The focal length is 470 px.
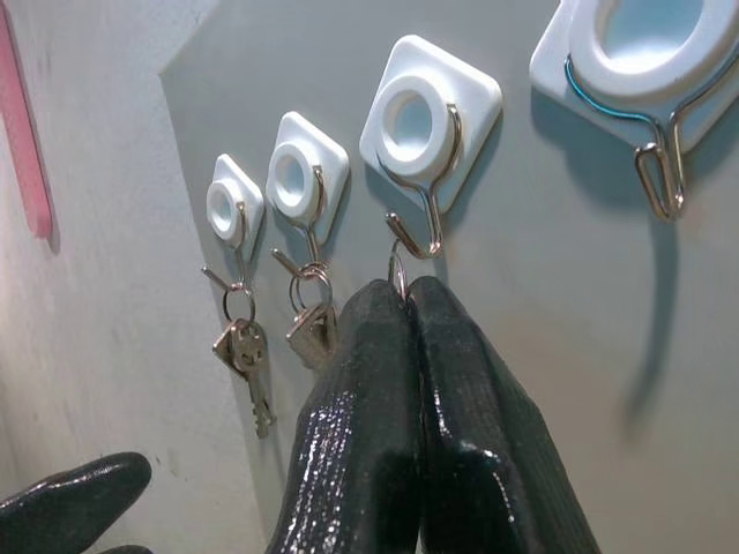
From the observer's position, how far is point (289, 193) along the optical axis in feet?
0.605

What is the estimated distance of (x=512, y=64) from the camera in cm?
11.4

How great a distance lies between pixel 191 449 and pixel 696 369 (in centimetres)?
35.1

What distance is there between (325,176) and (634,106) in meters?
0.103

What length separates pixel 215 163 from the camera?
239 mm

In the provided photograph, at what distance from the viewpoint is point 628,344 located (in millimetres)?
106

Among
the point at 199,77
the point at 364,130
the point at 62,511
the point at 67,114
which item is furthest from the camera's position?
the point at 67,114

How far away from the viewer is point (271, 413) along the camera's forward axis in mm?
243

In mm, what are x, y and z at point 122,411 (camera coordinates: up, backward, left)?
(-154, -507, 267)

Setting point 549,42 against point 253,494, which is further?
point 253,494

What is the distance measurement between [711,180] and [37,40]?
549 millimetres

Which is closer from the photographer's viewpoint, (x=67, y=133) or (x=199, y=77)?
(x=199, y=77)

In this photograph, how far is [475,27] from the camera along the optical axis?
119 mm

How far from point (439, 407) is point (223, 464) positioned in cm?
29.3

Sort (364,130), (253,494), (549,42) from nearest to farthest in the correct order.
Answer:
(549,42) < (364,130) < (253,494)

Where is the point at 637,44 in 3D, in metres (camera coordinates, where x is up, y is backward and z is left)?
(0.044, -0.091, -0.052)

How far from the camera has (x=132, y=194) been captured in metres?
0.341

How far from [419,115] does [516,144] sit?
3.0 centimetres

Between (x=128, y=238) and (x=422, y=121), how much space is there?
31.4 centimetres

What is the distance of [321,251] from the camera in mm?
185

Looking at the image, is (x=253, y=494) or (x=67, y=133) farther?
(x=67, y=133)

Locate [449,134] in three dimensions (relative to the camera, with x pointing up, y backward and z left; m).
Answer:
(0.036, -0.125, -0.021)

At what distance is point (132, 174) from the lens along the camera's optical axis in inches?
13.06
